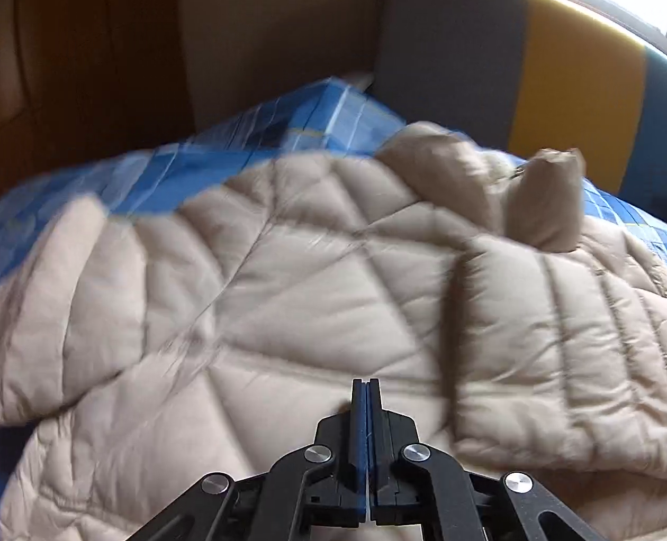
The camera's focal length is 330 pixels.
**I want the depth gap: how far behind point (442, 300) is point (388, 159)? Tell me briefly.**
Something like 7.1 centimeters.

**How far away does point (486, 177) sit from the point where this was shot? Tell me briefly.**
About 19.2 centimeters from the camera.

**Estimate how far point (442, 300) lies from point (301, 273) in the physical scene. Tell me briefly.**
They're about 7.1 centimeters apart.

**distance camera point (206, 293)
Tell me briefly.**
Roughly 15.2 centimeters.

**Is point (301, 273) located more distant from the camera compared to point (368, 189)?**
No.

